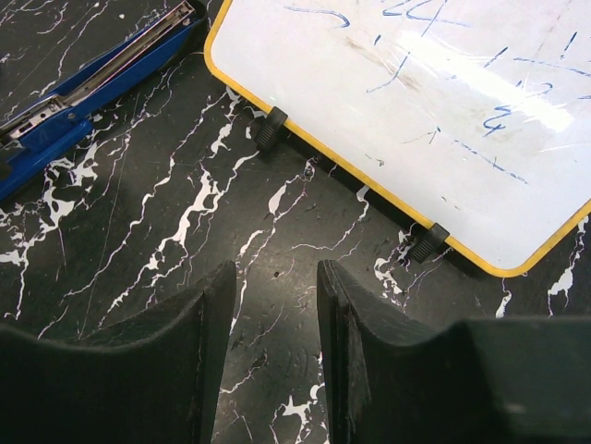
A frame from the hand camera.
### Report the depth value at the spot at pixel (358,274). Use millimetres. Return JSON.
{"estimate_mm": 287}

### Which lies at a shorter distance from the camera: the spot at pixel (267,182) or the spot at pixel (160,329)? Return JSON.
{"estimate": "spot at pixel (160,329)"}

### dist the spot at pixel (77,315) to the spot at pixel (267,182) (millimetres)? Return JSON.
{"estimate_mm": 177}

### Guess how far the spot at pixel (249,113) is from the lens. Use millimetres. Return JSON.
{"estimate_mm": 315}

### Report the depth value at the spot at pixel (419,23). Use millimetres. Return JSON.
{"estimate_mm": 242}

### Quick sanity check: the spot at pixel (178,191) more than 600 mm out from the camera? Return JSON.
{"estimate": false}

